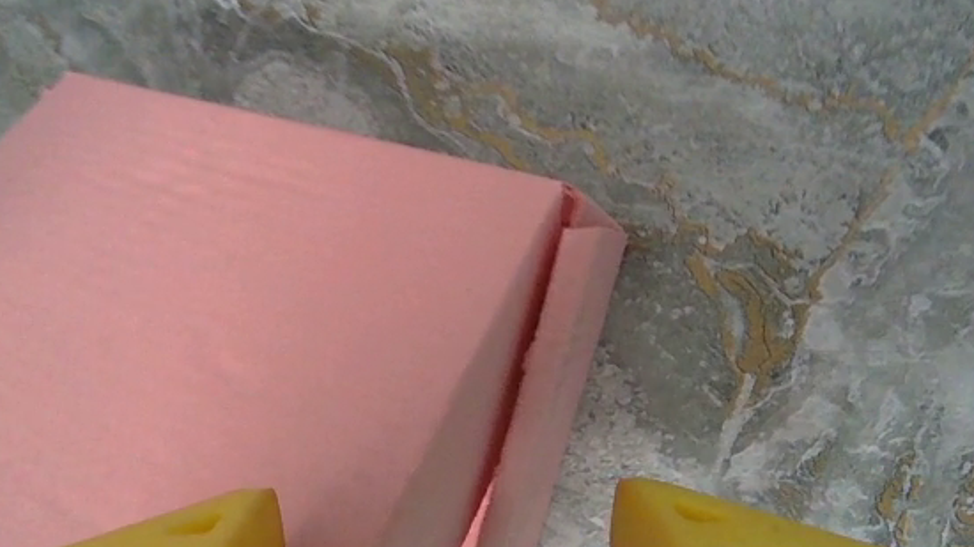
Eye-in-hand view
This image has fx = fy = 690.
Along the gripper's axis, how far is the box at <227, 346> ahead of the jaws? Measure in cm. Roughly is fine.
4 centimetres.
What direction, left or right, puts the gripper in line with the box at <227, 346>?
Left.
